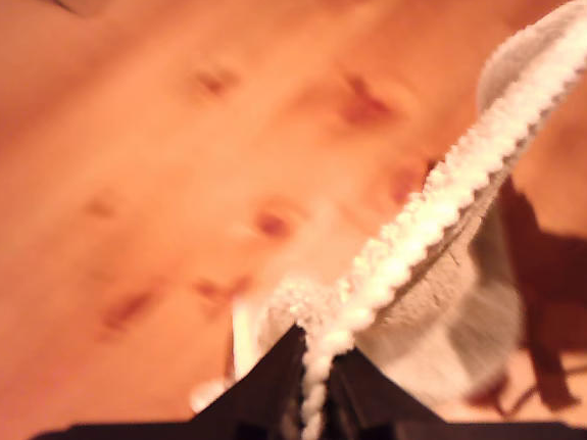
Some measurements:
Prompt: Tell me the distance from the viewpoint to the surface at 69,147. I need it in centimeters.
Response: about 40 cm

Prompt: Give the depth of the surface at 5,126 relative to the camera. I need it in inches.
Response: about 16 in

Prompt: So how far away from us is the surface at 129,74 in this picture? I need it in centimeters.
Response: about 42 cm

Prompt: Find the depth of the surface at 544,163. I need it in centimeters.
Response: about 35 cm

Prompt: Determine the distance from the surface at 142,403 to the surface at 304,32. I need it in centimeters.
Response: about 34 cm

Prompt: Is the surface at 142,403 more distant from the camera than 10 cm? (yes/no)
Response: yes

